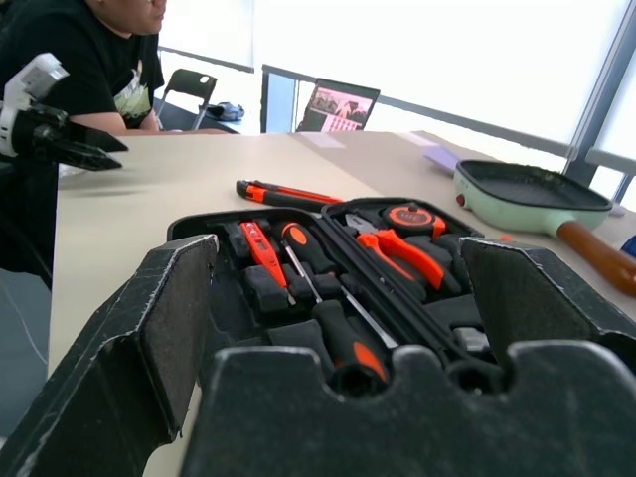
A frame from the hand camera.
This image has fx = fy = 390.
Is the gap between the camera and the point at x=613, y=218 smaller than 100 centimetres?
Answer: Yes
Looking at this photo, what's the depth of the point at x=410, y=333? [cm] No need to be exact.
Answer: 26 centimetres
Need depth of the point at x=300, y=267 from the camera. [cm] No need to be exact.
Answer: 32 centimetres
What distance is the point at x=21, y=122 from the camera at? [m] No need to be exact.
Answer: 0.43 metres
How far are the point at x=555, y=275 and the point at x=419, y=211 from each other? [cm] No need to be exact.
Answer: 37 centimetres
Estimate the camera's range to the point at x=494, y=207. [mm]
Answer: 471 millimetres
